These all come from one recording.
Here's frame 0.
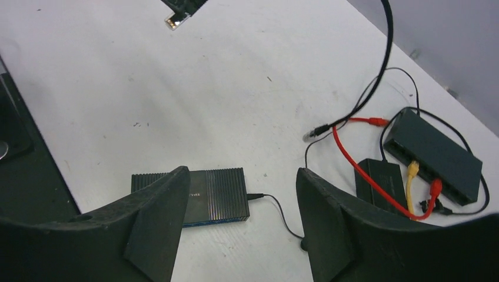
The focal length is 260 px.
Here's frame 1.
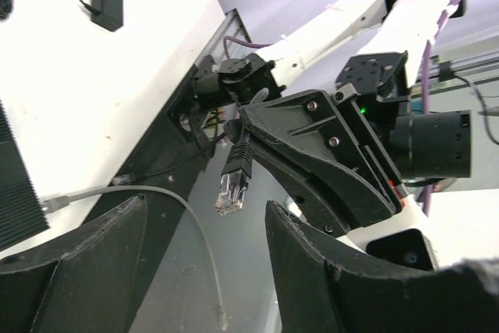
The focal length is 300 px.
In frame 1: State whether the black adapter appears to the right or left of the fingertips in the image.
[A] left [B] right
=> [A] left
